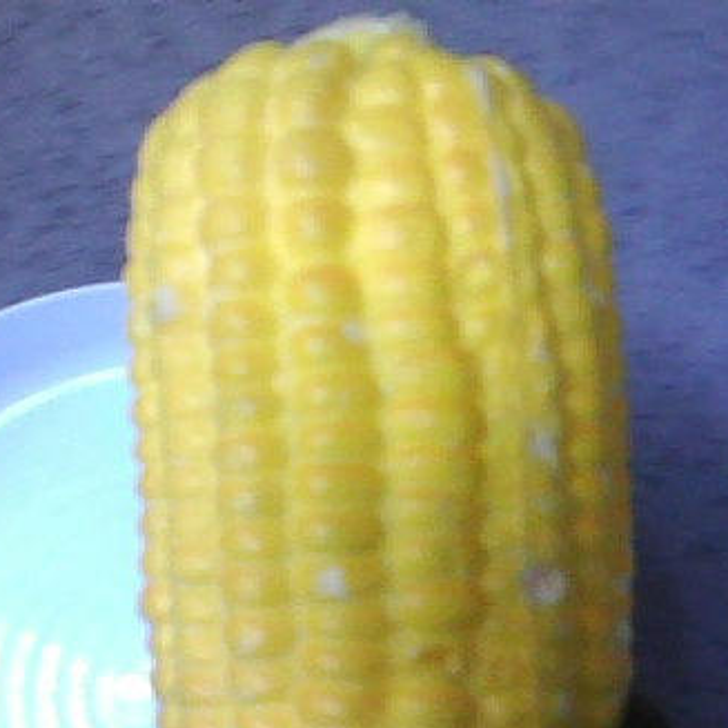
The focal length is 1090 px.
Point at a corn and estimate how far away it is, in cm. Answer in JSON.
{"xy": [377, 332], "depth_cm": 8.6}
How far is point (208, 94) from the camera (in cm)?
9.8
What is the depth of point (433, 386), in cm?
8.6
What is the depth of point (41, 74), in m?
0.28
